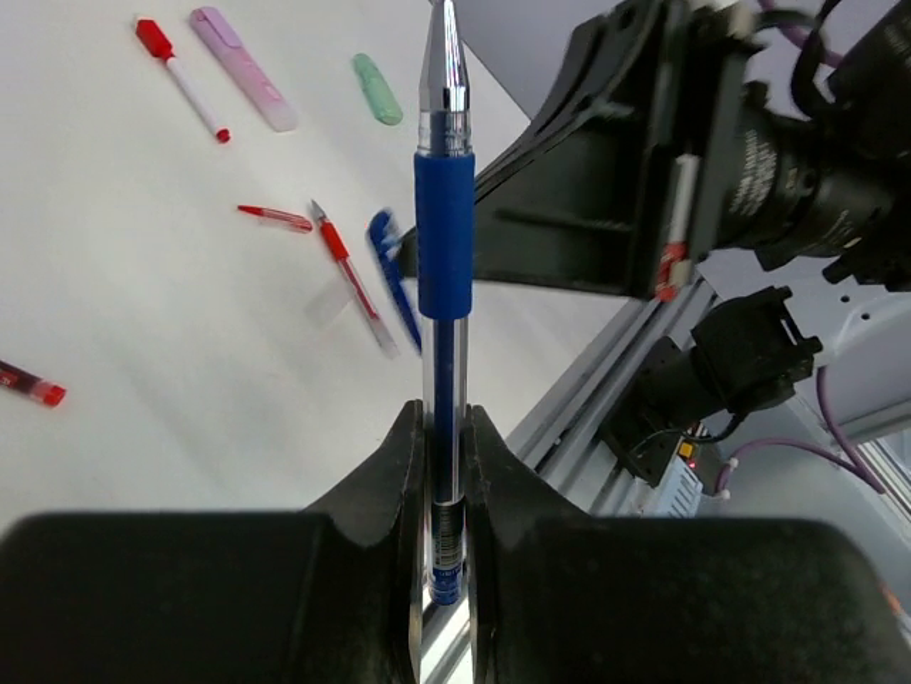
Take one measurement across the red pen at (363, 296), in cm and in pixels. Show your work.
Real size ≈ 13.2 cm
Endpoints: (312, 201), (394, 355)
Apparent size = √((394 − 312)² + (355 − 201)²) = 174 px
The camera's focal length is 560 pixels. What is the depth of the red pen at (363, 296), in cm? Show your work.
Depth = focal length × real size / apparent size = 560 × 13.2 / 174 = 42.5 cm
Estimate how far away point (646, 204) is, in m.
0.193
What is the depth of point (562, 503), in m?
0.085
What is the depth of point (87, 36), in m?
0.372
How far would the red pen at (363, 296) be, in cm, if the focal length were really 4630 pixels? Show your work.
Depth = focal length × real size / apparent size = 4630 × 13.2 / 174 = 351.2 cm
